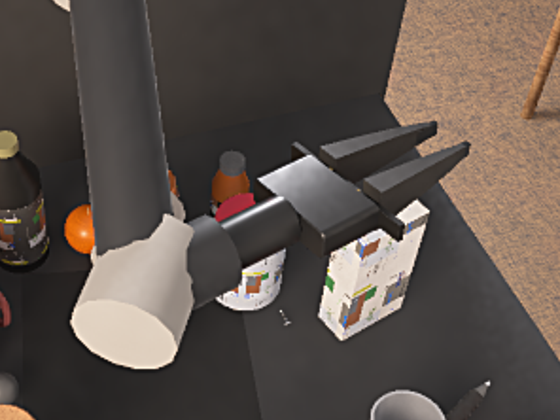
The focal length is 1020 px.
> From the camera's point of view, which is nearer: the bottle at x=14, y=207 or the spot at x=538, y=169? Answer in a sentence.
The bottle at x=14, y=207 is the nearer one.
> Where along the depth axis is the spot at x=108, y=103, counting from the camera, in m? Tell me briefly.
Maybe 0.76 m.
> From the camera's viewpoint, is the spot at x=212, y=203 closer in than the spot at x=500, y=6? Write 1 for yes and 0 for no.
1
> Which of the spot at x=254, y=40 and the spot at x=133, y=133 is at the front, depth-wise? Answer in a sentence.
That would be the spot at x=133, y=133.
